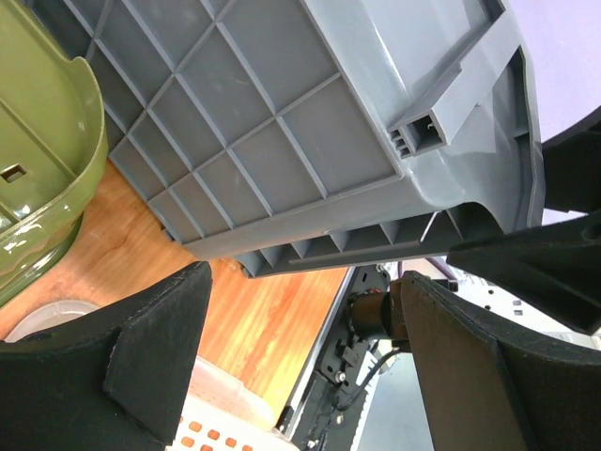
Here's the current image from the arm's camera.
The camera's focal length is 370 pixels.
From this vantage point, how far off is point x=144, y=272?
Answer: 33.8 centimetres
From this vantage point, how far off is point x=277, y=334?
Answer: 42.7 centimetres
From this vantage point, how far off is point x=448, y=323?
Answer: 9.8 centimetres
